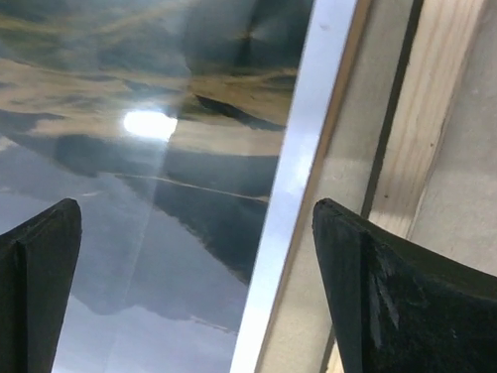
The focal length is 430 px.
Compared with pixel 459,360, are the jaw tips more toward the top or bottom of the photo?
top
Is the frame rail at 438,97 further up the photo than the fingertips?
yes
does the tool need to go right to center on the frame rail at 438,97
yes
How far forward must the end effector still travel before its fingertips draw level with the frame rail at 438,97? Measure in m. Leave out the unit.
0.028
